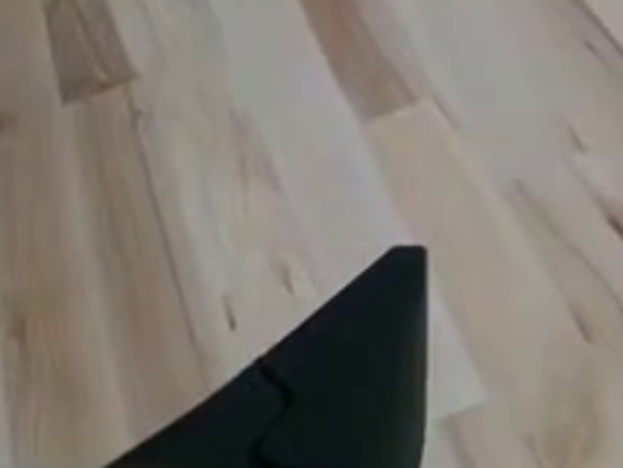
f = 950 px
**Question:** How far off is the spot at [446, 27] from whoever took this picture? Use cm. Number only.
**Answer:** 46.8

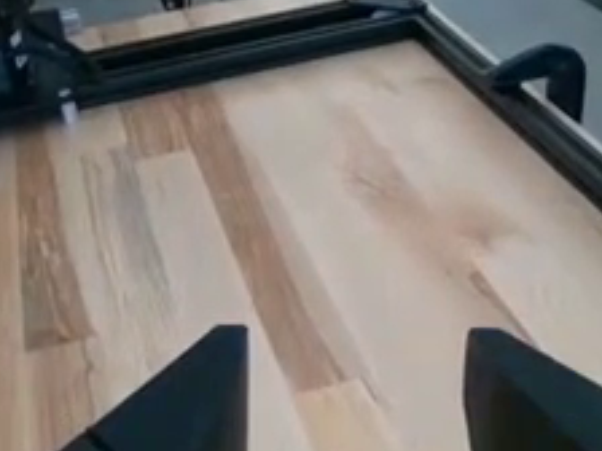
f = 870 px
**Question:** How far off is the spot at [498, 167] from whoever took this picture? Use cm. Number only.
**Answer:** 59.9

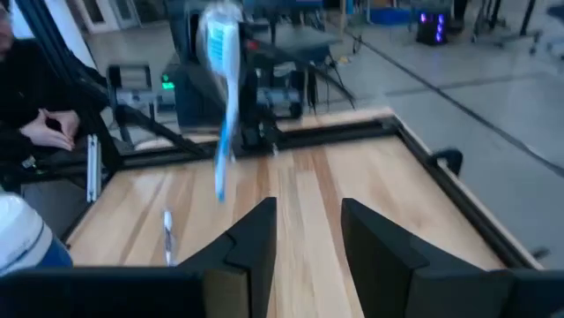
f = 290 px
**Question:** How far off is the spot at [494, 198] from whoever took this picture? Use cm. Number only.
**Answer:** 162.4

